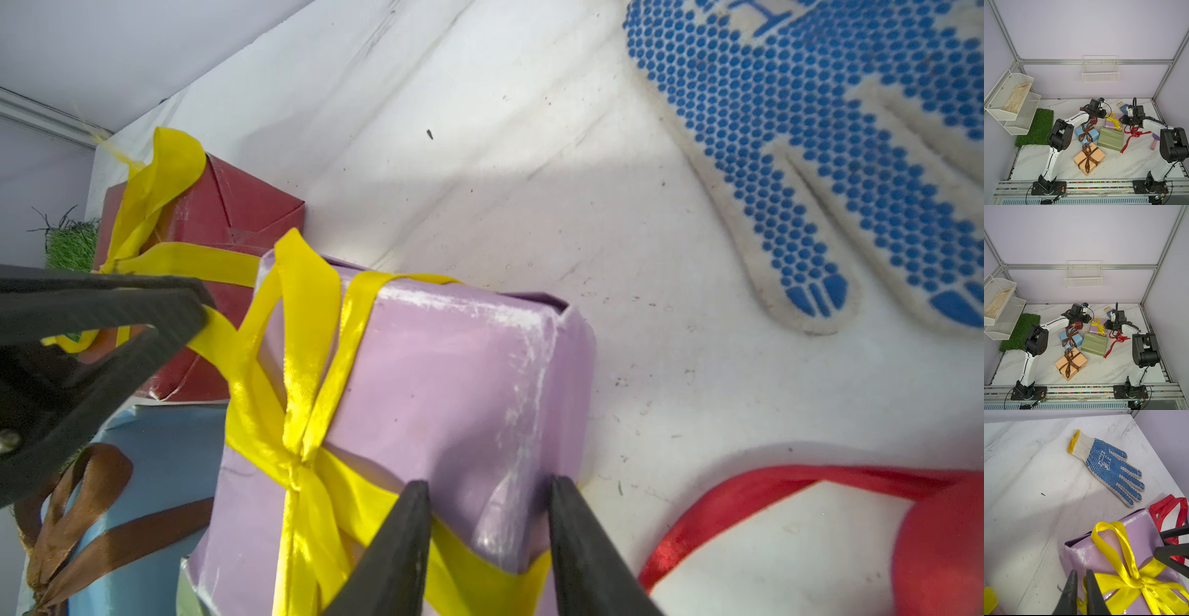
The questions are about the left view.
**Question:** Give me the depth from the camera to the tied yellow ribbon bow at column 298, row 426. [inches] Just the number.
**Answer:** 4.4

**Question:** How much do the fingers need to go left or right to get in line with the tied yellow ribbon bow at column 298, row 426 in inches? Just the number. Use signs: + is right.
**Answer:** -2.4

